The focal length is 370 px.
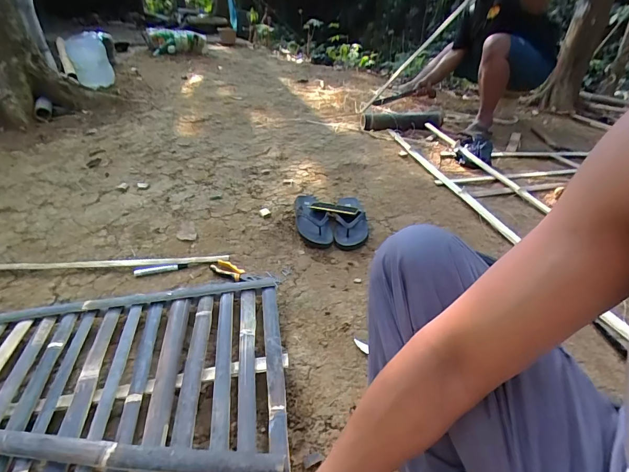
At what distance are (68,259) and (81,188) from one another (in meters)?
0.57

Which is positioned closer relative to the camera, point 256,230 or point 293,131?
point 256,230

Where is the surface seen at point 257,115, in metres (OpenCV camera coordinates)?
(-0.359, -0.763, 2.313)

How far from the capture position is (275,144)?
186.9 cm

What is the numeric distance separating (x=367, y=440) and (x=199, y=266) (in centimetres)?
81.7

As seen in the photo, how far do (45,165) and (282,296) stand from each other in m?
1.56

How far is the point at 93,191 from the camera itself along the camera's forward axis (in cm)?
154.0

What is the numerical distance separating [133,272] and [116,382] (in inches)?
16.13

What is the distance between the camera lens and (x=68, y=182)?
1.61 m

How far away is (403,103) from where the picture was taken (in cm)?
239.2

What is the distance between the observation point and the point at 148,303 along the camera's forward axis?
893 millimetres

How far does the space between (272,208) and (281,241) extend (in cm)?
19.2

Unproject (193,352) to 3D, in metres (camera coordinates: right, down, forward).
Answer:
(-0.246, 0.238, 0.748)

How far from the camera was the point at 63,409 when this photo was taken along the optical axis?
2.236 feet

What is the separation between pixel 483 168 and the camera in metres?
1.69

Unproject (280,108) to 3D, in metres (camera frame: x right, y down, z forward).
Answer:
(-0.225, -0.850, 2.441)

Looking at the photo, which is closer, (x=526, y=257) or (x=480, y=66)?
(x=526, y=257)

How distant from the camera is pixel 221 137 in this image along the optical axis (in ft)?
6.72

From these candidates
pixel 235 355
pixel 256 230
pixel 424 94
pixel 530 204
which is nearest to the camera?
pixel 235 355

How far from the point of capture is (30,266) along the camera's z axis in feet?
3.63

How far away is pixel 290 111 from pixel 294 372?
1940 mm

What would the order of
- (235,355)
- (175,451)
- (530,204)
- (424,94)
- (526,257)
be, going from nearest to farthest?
(526,257) < (175,451) < (235,355) < (530,204) < (424,94)

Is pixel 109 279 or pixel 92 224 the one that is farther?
pixel 92 224
